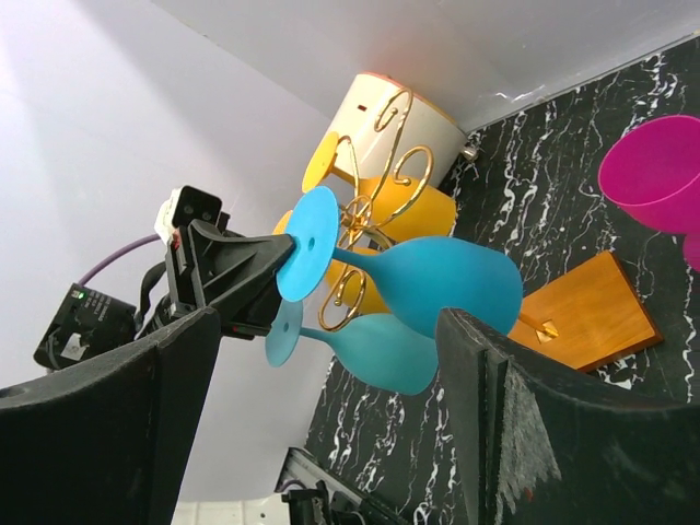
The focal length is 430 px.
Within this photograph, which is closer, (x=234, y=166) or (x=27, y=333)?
(x=27, y=333)

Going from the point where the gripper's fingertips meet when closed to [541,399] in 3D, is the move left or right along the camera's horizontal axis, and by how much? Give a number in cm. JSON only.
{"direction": "right", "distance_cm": 4.1}

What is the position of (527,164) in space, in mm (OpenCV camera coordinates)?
(288, -166, 697)

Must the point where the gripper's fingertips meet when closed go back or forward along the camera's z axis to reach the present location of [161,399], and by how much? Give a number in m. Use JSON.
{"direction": "back", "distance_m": 0.051}

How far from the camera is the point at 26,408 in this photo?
59mm

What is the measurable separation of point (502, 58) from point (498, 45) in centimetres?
2.8

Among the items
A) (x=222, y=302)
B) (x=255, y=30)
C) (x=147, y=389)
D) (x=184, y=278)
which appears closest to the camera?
(x=147, y=389)

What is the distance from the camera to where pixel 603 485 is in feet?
0.20

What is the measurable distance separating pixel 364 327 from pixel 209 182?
1.910ft

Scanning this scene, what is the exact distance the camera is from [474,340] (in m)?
0.11

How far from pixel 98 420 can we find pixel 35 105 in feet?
2.86

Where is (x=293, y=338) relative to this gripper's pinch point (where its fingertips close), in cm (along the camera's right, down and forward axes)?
(-4.3, 4.7, 23.3)

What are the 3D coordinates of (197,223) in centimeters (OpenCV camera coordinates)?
(-12.3, -3.4, 34.5)

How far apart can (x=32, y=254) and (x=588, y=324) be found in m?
0.84

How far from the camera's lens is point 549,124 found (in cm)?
69.3

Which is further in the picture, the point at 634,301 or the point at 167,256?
the point at 634,301

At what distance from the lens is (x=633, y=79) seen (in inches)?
23.36

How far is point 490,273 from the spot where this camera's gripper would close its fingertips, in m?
0.19

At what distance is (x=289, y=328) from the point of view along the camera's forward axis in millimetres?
398

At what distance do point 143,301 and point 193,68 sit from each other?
67.5 cm

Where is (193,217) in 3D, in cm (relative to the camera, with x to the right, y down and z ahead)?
(-14.1, -4.4, 38.5)

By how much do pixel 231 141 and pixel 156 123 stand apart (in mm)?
145

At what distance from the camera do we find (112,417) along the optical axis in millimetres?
77

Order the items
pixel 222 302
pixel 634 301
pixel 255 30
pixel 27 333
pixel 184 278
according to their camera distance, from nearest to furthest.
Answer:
pixel 222 302
pixel 184 278
pixel 634 301
pixel 27 333
pixel 255 30

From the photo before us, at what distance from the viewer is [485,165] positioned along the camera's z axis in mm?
786

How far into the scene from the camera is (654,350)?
1.437ft
